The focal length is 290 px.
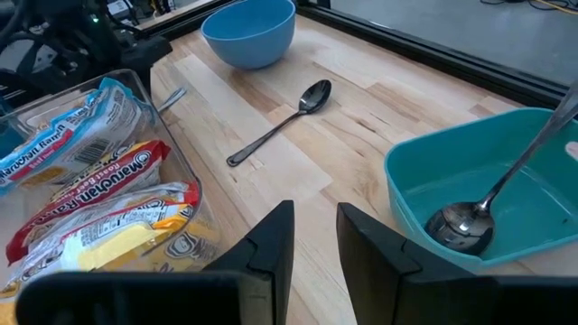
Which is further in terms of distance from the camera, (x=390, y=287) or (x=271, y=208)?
(x=271, y=208)

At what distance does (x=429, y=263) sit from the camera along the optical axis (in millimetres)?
62

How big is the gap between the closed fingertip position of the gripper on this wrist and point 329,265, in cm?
15.5

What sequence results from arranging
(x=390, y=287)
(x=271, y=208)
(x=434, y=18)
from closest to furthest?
(x=390, y=287) < (x=271, y=208) < (x=434, y=18)

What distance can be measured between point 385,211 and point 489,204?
0.082m

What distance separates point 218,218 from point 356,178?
147 mm

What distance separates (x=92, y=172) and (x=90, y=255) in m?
0.125

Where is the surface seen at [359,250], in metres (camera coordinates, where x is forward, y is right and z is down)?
(0.079, 0.019, 0.023)

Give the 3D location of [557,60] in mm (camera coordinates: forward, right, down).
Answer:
(1711, 1577, -605)

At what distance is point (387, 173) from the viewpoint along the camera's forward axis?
0.220 m

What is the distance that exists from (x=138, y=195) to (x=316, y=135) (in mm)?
203

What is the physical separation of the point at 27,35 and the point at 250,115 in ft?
0.829

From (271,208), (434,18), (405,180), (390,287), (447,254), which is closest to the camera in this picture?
(390,287)

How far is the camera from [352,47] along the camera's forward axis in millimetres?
475

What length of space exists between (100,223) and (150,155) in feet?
0.345

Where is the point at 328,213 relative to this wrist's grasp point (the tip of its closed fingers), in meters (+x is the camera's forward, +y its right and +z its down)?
(0.171, 0.027, 0.029)

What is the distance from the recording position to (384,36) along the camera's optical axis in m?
0.450

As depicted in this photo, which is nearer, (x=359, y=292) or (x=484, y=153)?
(x=359, y=292)

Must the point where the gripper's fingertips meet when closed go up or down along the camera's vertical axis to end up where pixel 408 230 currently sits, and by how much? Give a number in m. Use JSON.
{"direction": "down", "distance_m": 0.032}

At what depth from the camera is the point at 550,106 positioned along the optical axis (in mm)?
311

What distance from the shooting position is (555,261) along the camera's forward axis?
219 millimetres

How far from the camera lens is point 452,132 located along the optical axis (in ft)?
0.799

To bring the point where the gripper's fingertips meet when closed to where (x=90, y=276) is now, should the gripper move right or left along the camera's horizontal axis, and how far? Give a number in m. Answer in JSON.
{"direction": "left", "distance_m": 0.034}

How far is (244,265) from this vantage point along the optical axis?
61 millimetres

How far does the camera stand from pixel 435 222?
23.1 centimetres

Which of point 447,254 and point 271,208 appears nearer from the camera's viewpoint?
point 447,254

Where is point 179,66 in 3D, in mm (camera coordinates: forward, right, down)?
(538, -201, -180)
